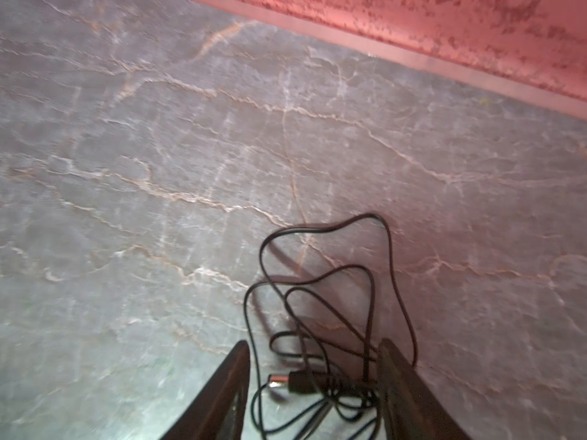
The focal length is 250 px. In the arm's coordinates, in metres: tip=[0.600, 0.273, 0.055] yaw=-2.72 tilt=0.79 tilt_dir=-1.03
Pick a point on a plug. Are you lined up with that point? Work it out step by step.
Plug: at (297, 380)
Going straight down, the gripper lands at: (315, 340)
Gap right in the image: about -0.009 m
Gap up in the image: about -0.017 m
Image right, in the arm's axes = (cos(yaw), sin(yaw)) = (cos(-2.72), sin(-2.72)) = (-0.912, -0.409)
Image up, in the arm's axes = (-sin(yaw), cos(yaw)) = (0.409, -0.912)
Move = gap right * image right + gap up * image up = -0.009 * (-0.912, -0.409) + (-0.017) * (0.409, -0.912) = (0.001, 0.019) m
Goal = tip + move = (0.600, 0.273) + (0.001, 0.019) = (0.601, 0.292) m
Distance to move = sqrt(0.001^2 + 0.019^2) = 0.019 m
Lined up (within 0.02 m)? 0.019 < 0.02, so yes
